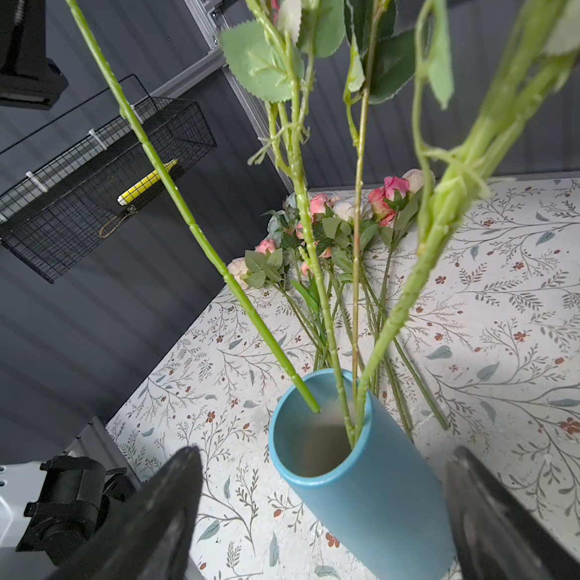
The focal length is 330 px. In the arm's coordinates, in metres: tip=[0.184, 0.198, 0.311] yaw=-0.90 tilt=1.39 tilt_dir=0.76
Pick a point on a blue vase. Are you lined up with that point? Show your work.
Blue vase: at (376, 500)
Where the gripper would land, going straight down: below the image
Gap right in the image ≈ -0.022 m
Gap up in the image ≈ 0.034 m
Image right, in the arm's axes = (cos(yaw), sin(yaw)) = (cos(-0.90), sin(-0.90)) = (0.622, -0.783)
Image up, in the arm's axes = (-sin(yaw), cos(yaw)) = (0.783, 0.622)
Move = gap right × image right + gap up × image up = -0.022 × (0.622, -0.783) + 0.034 × (0.783, 0.622) = (0.013, 0.038) m
New position = tip + move = (0.184, 0.198) + (0.013, 0.038) = (0.197, 0.236) m
Distance to move = √(0.013² + 0.038²) = 0.040 m
Lined up (within 0.02 m)? 0.040 ≥ 0.02, so no
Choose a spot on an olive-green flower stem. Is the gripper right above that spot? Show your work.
Olive-green flower stem: at (309, 399)
Where the gripper would land, going straight down: below the image
Gap right in the image ≈ -0.048 m
Gap up in the image ≈ 0.081 m
Image right, in the arm's axes = (cos(yaw), sin(yaw)) = (cos(-0.90), sin(-0.90)) = (0.622, -0.783)
Image up, in the arm's axes = (-sin(yaw), cos(yaw)) = (0.783, 0.622)
Move = gap right × image right + gap up × image up = -0.048 × (0.622, -0.783) + 0.081 × (0.783, 0.622) = (0.034, 0.088) m
New position = tip + move = (0.184, 0.198) + (0.034, 0.088) = (0.218, 0.286) m
Distance to move = √(0.034² + 0.088²) = 0.094 m
Lined up (within 0.02 m)? 0.094 ≥ 0.02, so no
